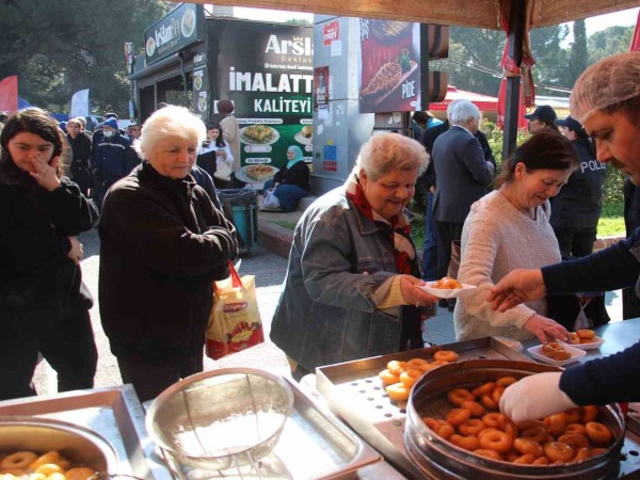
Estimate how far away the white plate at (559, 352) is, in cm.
232.6
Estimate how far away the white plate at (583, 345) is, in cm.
251.0
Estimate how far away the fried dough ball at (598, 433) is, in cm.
144.2
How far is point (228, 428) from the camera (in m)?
1.469
